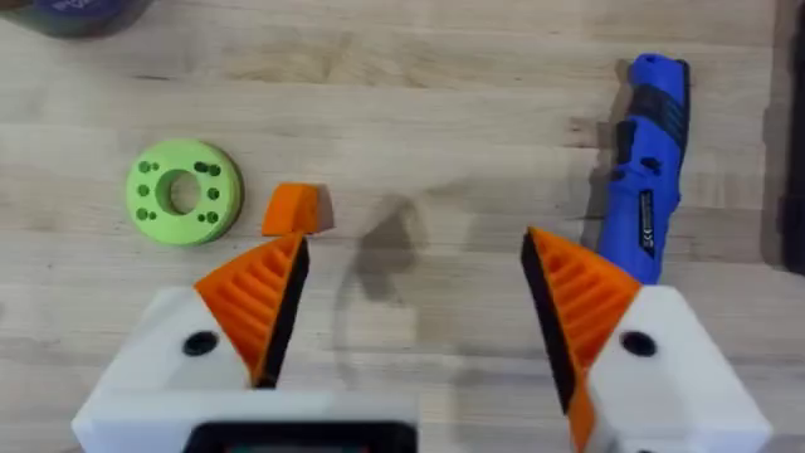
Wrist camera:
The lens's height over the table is 39.1 cm.
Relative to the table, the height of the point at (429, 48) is 0.0 cm.
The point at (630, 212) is 3.9 cm above the table.
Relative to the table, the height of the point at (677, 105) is 3.8 cm.
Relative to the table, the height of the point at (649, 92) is 3.3 cm.
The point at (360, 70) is 0.0 cm above the table.
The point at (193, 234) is 2.1 cm above the table.
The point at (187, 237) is 2.1 cm above the table.
